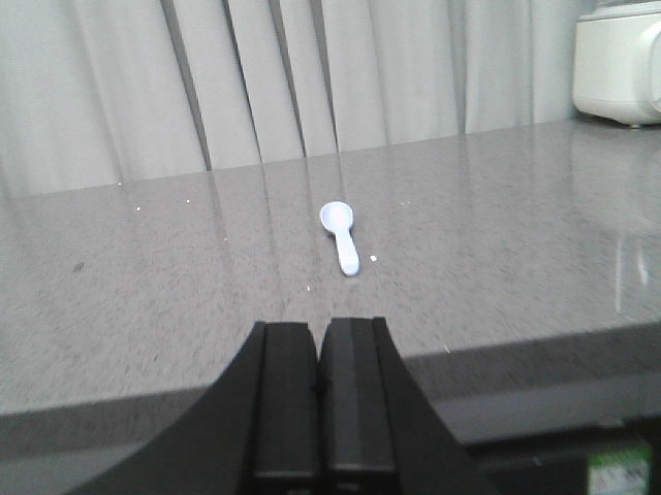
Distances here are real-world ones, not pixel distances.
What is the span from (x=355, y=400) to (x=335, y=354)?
0.048 ft

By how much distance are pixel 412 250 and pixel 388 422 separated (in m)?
0.419

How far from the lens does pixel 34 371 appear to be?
0.385m

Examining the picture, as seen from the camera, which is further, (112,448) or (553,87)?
(553,87)

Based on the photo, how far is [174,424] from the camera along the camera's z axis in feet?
0.262

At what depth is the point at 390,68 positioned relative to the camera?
921 mm

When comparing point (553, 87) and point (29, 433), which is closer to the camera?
point (29, 433)

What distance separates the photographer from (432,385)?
1.142 feet

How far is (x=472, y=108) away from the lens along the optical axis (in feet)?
3.036

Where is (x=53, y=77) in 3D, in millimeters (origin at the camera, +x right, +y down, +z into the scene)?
(-466, -267, 901)

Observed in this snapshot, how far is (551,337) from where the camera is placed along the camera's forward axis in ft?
1.111

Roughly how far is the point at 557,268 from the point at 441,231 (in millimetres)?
129

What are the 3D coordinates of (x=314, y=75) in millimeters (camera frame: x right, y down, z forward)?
(-7, -270, 894)

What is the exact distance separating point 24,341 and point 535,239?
45.8 centimetres

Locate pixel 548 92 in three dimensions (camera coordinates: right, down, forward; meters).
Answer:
(0.412, -0.246, 0.915)

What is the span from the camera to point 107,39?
0.895 m

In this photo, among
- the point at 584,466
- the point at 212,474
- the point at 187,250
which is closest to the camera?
the point at 212,474

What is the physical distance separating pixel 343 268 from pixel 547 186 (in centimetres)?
30.6

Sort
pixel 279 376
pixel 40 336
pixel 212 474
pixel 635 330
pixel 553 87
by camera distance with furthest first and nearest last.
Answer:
pixel 553 87
pixel 40 336
pixel 635 330
pixel 279 376
pixel 212 474

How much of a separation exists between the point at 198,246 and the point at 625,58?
2.196 ft

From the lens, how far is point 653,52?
721 mm

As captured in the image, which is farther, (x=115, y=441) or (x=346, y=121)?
(x=346, y=121)

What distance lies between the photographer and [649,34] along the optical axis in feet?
2.365
